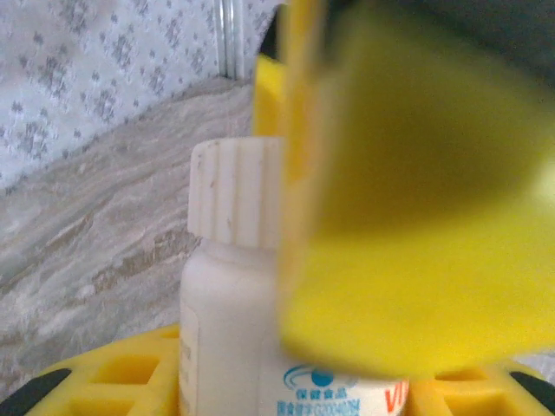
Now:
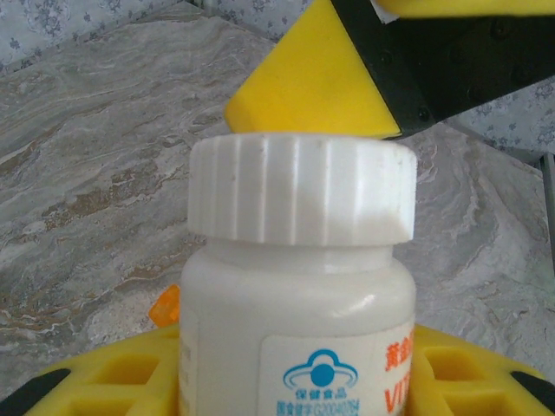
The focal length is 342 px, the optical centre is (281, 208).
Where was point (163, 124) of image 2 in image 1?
hidden
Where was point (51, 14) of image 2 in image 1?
[106, 105]
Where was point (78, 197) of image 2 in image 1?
[124, 260]
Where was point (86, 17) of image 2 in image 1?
[135, 103]
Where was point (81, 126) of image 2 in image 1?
[128, 196]
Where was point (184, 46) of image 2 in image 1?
[219, 114]
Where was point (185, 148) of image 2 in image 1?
hidden
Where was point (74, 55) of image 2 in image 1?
[124, 136]
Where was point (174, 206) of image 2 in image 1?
hidden
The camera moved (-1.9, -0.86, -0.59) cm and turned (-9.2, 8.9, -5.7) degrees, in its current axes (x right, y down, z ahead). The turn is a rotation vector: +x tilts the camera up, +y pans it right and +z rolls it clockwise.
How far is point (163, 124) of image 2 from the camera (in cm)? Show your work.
Same point in image 1: hidden, so can't triangulate
Estimated depth ≈ 41.9 cm
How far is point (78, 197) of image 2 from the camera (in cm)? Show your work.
Same point in image 1: (124, 260)
Lens distortion: small
Corrected for the turn = (124, 260) rotated by (9.2, -8.9, 5.7) degrees = (54, 187)
Shift in x = 54 - 78 = -24 px
Pixels from centre = 54 - 281 = -227 px
Depth = (focal length · move right - pixels from centre · move ahead) / shift = (342 · (-1.9) - (-227) · (-0.59)) / (-24) = (-649.8 - 133.93) / (-24) = -783.73 / (-24) = 32.7 cm
